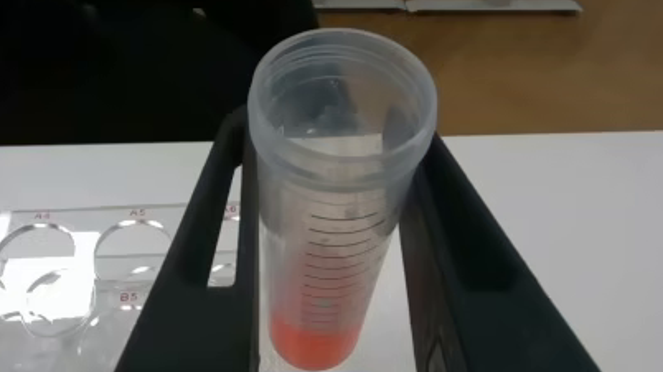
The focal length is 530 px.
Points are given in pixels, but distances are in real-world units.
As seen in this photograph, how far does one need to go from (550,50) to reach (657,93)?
0.998 feet

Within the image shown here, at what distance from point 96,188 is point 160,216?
0.143 feet

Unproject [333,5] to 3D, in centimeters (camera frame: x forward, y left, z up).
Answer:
(161.2, -0.6, 55.6)

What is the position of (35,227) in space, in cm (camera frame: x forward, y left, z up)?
(26.7, 15.5, -2.2)

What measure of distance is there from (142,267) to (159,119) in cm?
33.4

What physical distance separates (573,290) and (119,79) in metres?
0.440

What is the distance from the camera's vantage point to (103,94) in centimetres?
52.8

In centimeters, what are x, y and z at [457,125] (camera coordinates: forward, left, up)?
(138.3, -31.6, 15.5)

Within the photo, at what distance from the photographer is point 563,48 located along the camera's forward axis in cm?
165.9

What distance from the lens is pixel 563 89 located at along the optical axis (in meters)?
1.532

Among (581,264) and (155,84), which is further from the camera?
(155,84)

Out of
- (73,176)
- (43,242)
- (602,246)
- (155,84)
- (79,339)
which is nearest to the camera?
(79,339)

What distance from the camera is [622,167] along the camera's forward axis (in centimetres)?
35.4

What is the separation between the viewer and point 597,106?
150.9 centimetres

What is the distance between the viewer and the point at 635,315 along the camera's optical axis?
0.953ft

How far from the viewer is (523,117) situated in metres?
1.436

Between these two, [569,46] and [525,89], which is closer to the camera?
[525,89]

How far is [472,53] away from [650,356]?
1.414 m

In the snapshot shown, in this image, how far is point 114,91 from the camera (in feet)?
1.732

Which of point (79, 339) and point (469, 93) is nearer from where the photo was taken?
point (79, 339)

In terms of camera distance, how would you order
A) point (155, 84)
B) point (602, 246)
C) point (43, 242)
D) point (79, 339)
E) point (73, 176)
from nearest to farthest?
1. point (79, 339)
2. point (43, 242)
3. point (73, 176)
4. point (602, 246)
5. point (155, 84)

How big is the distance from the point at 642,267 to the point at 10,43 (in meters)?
0.530

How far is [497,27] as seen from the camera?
168.7 cm
